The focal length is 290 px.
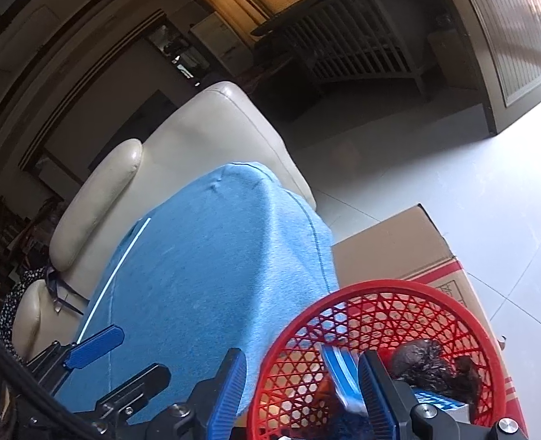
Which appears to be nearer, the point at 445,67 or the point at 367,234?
the point at 367,234

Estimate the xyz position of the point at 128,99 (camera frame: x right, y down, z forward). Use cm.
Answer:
(-233.4, -207.8, 409.2)

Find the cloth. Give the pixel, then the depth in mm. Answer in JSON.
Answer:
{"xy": [210, 267], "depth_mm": 394}

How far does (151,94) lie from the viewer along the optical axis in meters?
4.196

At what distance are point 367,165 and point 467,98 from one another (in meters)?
0.779

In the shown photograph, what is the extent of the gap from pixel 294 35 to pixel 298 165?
120.0 centimetres

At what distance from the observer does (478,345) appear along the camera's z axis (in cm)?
16.6

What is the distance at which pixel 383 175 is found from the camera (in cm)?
130.2

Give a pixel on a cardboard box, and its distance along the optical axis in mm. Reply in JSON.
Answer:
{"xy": [393, 242], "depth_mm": 436}

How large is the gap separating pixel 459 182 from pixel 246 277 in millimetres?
1039

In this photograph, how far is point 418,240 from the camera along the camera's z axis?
1.355ft

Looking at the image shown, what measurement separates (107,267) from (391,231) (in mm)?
915

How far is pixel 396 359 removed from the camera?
246 mm

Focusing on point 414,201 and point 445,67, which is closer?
point 414,201

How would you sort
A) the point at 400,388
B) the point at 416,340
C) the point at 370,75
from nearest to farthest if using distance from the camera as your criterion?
the point at 400,388 < the point at 416,340 < the point at 370,75

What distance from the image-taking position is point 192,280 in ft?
1.321

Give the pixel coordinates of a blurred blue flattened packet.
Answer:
(341, 375)

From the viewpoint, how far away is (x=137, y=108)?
4.177m

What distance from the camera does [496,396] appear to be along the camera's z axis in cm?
12.6

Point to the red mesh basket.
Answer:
[388, 287]

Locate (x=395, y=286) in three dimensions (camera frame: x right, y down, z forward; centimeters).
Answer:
(11.8, 6.0, 24.9)
